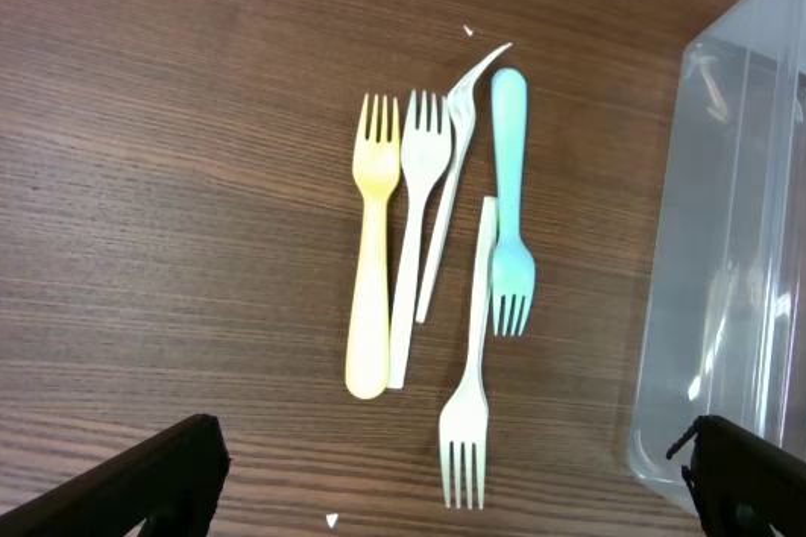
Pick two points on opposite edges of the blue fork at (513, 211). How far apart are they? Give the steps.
True span ~ 15.6 cm
Endpoints: (513, 70), (513, 334)
Apparent span = 334 - 70 = 264 px
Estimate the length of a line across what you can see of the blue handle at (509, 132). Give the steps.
True span ~ 10.0 cm
Endpoints: (509, 69), (509, 234)
Apparent span = 234 - 69 = 165 px
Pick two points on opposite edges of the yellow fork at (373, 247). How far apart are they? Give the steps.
True span ~ 16.0 cm
Endpoints: (368, 398), (379, 105)
Apparent span = sqrt((379 - 368)**2 + (398 - 105)**2) = 293 px
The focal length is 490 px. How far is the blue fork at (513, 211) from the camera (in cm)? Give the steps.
Depth = focal length * true span / apparent span = 490 * 15.6 / 264 = 29.0 cm
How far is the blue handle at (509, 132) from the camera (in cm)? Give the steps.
Depth = focal length * true span / apparent span = 490 * 10.0 / 165 = 29.7 cm
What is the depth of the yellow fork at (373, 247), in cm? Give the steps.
Depth = focal length * true span / apparent span = 490 * 16.0 / 293 = 26.8 cm
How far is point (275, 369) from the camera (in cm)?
24.7
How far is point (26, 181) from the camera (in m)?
0.228
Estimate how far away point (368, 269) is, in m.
0.259
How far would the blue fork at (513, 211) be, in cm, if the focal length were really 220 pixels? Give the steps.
Depth = focal length * true span / apparent span = 220 * 15.6 / 264 = 13.0 cm
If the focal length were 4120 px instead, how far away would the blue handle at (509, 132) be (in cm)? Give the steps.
Depth = focal length * true span / apparent span = 4120 * 10.0 / 165 = 249.7 cm
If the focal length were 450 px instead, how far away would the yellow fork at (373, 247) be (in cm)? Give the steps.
Depth = focal length * true span / apparent span = 450 * 16.0 / 293 = 24.6 cm
